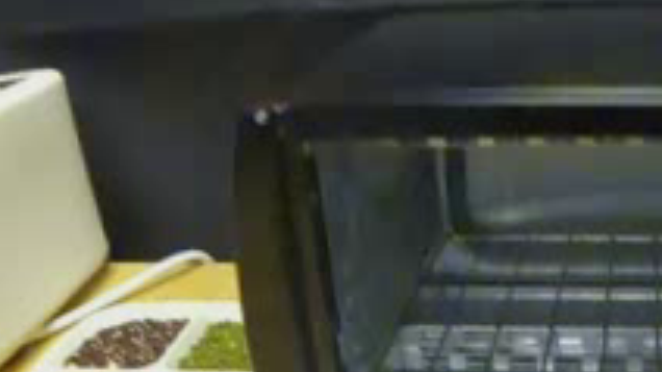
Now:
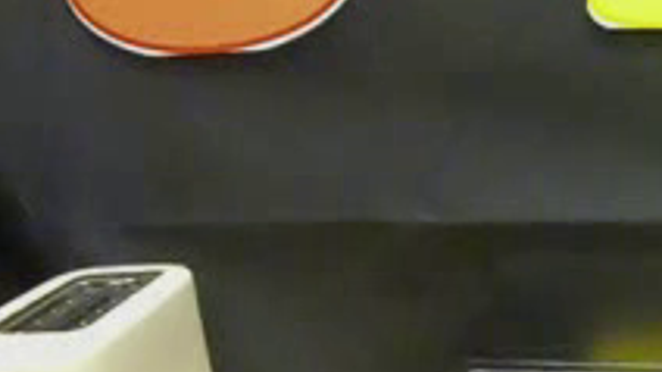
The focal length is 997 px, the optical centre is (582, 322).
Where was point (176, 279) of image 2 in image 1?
[40, 84]
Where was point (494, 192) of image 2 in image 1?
out of view
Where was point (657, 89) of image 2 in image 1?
out of view
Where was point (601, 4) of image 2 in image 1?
out of view
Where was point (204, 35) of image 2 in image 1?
out of view
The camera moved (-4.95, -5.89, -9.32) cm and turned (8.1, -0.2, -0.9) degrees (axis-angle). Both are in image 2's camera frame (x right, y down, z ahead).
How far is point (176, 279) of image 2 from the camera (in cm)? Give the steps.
Match in image 1: (40, 84)
Lens distortion: too large to triangulate
Depth ≈ 67.3 cm
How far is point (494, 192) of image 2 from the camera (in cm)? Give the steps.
Match in image 1: out of view, so can't triangulate
Depth ≈ 75.1 cm
